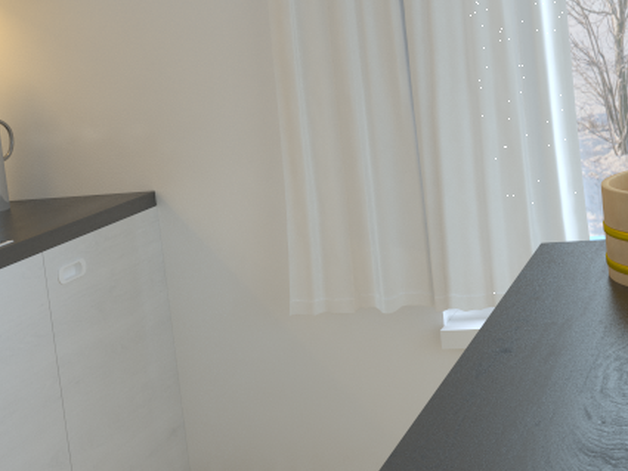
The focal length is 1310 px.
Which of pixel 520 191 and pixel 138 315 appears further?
pixel 138 315

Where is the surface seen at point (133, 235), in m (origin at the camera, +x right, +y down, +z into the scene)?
(-0.46, 0.00, 3.45)

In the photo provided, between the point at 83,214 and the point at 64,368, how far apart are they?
39cm

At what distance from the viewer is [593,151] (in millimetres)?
3284

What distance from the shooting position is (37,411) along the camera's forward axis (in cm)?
299

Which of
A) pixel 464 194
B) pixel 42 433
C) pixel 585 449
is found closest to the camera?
pixel 585 449

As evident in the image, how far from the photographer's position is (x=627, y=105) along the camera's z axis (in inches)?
127

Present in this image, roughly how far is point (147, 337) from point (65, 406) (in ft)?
1.44

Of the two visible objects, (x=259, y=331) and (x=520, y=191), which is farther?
(x=259, y=331)

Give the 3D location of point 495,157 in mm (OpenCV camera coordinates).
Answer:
(443, -191, 3166)

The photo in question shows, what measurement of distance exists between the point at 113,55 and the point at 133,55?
59 millimetres

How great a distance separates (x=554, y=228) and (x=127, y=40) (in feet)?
4.08

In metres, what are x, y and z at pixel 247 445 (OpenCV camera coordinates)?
(-0.18, 0.57, 3.64)

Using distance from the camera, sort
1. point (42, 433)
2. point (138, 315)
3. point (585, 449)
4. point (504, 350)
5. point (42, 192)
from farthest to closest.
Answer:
1. point (42, 192)
2. point (138, 315)
3. point (42, 433)
4. point (504, 350)
5. point (585, 449)

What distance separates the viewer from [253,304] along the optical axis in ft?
11.7

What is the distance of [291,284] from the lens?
3.42 meters

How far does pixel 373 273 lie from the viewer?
329 cm

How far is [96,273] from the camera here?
3262 millimetres

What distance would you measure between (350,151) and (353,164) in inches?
1.3

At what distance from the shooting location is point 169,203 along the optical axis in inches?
141

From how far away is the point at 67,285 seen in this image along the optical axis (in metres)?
3.13

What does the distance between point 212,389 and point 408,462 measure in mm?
2423
